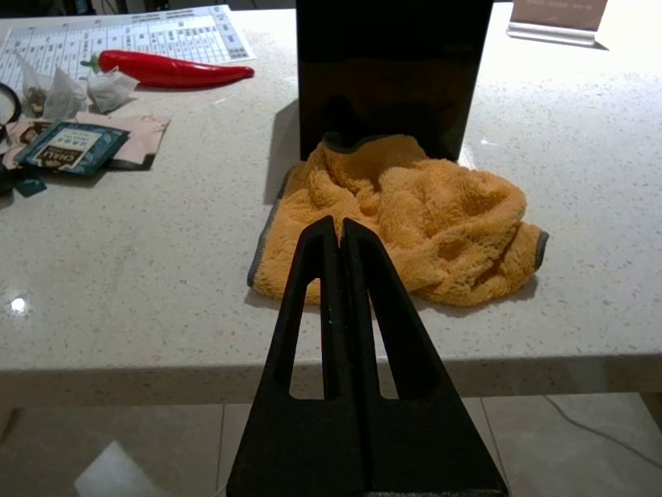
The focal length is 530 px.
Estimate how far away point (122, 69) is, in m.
0.552
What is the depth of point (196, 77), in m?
0.555
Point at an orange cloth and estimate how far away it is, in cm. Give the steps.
Pixel: (441, 210)
Edge pixels: (272, 215), (531, 224)
Size in the image = sqrt((531 - 272)^2 + (224 - 215)^2) = 259 px
Real size: about 17.2 cm
Distance from the camera = focal length * real size / size in the image = 530 * 17.2 / 259 = 35.2 cm
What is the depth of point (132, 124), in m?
0.486
